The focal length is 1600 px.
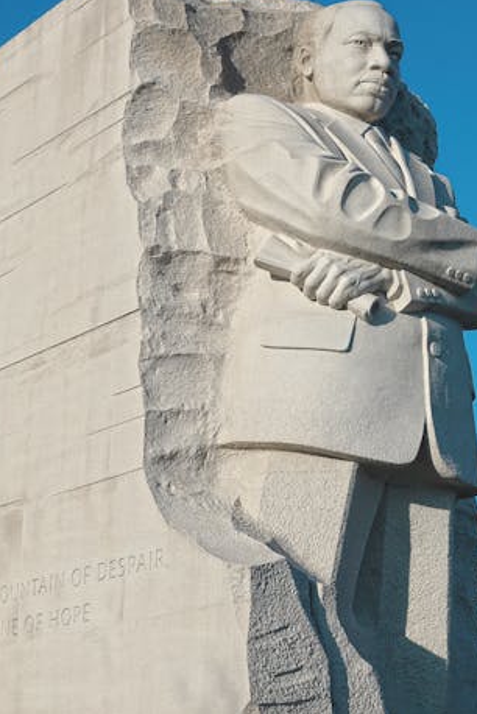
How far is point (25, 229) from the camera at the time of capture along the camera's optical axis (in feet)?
28.5

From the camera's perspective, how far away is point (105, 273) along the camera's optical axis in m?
7.79

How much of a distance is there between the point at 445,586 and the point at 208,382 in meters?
1.47

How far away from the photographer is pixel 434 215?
24.2ft

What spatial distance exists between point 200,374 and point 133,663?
4.47 ft

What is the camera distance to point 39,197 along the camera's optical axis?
28.2ft

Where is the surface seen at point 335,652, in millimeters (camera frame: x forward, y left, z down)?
(6521, -401, 1215)

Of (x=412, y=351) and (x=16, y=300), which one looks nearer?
(x=412, y=351)

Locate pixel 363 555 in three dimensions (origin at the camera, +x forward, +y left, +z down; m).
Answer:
(7.36, -0.58, 0.92)

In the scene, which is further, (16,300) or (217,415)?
(16,300)

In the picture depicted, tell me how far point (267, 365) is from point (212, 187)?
1052 mm

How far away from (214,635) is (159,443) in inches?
41.5

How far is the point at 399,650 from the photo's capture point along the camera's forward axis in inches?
288

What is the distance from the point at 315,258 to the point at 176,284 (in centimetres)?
73

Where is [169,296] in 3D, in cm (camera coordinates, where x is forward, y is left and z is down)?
(750, 32, -28)

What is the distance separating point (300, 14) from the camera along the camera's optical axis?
8156 mm

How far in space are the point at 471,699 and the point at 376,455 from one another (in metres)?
1.45

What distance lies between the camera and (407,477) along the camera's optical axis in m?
7.37

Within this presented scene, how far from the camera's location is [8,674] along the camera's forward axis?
786cm

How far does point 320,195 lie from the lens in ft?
23.6
